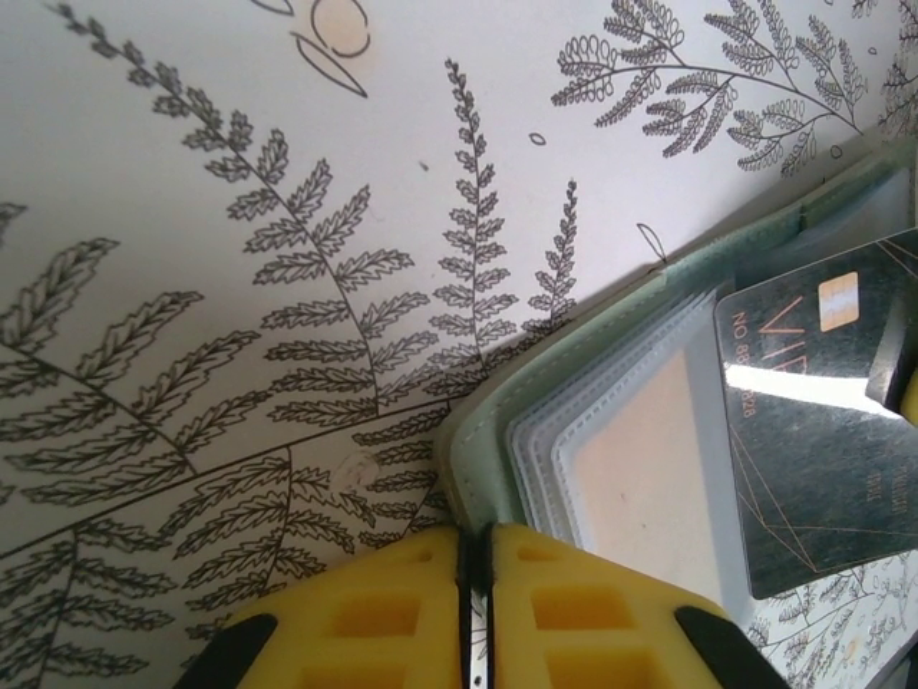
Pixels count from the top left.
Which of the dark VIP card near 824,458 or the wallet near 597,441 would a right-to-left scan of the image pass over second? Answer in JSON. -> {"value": "the wallet"}
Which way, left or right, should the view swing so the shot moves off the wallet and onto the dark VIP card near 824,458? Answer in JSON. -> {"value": "right"}
